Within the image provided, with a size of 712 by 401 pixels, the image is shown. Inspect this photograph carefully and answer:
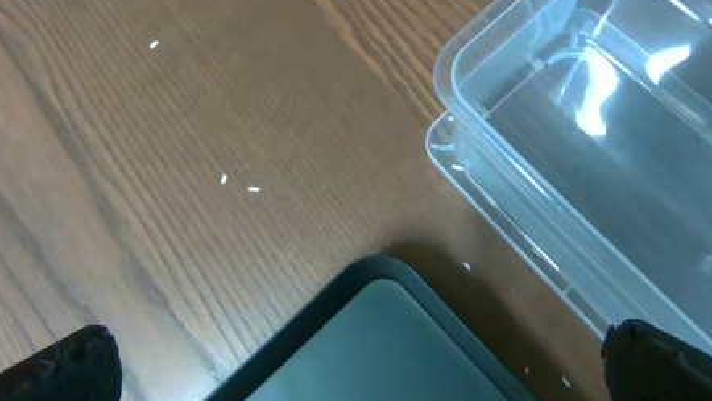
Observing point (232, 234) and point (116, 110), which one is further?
point (116, 110)

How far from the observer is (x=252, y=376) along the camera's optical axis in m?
0.30

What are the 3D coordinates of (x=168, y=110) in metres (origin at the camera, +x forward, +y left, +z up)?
(0.350, 0.127, 0.061)

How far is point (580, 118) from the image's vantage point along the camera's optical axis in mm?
316

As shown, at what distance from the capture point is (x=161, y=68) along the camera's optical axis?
35.8 centimetres

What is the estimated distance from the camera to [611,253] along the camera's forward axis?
0.681 feet

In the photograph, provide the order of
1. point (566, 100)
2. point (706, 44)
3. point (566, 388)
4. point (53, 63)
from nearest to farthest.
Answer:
1. point (706, 44)
2. point (566, 388)
3. point (566, 100)
4. point (53, 63)

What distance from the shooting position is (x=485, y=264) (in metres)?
0.30

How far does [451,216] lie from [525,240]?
0.04 m

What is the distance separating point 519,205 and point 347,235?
0.334 feet

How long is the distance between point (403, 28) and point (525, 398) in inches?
9.30

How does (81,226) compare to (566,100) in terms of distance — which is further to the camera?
(81,226)

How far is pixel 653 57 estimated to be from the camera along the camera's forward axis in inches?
11.74

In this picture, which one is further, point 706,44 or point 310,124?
point 310,124

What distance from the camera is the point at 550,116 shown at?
319mm

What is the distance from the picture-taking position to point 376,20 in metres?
0.35

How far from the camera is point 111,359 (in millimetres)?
101

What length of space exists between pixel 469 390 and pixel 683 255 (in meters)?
0.14

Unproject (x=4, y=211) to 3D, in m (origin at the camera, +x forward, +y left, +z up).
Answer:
(0.348, 0.235, -0.007)

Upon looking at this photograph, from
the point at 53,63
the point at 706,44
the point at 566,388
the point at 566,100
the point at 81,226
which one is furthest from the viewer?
the point at 53,63

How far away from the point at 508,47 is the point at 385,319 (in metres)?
0.16

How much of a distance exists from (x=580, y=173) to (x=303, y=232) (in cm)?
17.0

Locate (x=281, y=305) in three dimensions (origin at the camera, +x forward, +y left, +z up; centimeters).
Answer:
(31.4, 4.4, -6.2)
